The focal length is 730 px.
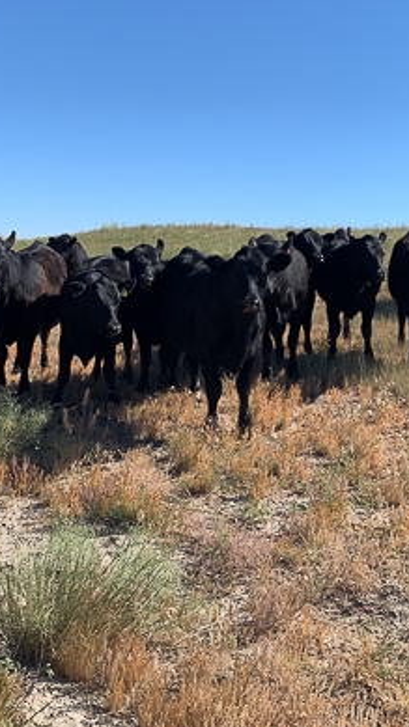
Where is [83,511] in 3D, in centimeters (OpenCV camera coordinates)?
(-102, 123, 624)

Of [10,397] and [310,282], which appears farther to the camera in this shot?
[310,282]

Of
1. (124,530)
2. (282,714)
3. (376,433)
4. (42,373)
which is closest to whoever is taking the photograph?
(282,714)

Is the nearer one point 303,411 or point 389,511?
point 389,511

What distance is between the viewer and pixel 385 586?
5138 mm

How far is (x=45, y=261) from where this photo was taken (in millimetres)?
11926

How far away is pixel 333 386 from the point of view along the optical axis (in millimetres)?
11379

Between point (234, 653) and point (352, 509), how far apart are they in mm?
2719

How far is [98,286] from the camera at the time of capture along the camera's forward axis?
958 centimetres

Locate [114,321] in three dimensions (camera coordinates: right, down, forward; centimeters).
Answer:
(-114, -54, 928)

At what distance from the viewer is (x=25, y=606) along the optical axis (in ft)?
13.4

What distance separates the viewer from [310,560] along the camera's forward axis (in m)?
5.45

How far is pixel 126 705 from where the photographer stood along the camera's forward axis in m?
3.74

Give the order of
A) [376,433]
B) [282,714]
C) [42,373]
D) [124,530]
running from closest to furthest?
[282,714], [124,530], [376,433], [42,373]

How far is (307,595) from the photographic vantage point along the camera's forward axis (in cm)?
494

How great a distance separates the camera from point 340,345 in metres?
14.7

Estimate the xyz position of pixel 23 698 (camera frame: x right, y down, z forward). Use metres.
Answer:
(-0.87, 1.60, 3.66)

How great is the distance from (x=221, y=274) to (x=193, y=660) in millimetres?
5786

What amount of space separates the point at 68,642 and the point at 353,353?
1025cm

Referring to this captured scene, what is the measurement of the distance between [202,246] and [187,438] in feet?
92.6

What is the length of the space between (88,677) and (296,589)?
1.58 meters

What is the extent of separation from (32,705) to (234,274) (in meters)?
5.67

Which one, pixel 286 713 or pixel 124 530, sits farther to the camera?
pixel 124 530
